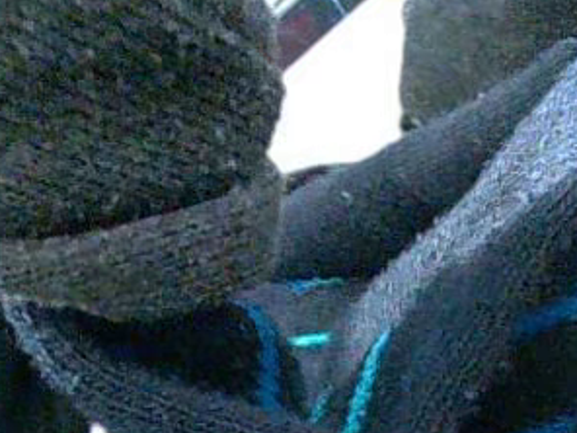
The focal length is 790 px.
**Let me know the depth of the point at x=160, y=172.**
2.4 inches.

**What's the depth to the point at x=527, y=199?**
2.5 inches.

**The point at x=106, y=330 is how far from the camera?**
2.5 inches.

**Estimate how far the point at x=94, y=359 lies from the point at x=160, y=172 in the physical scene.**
0.6 inches.

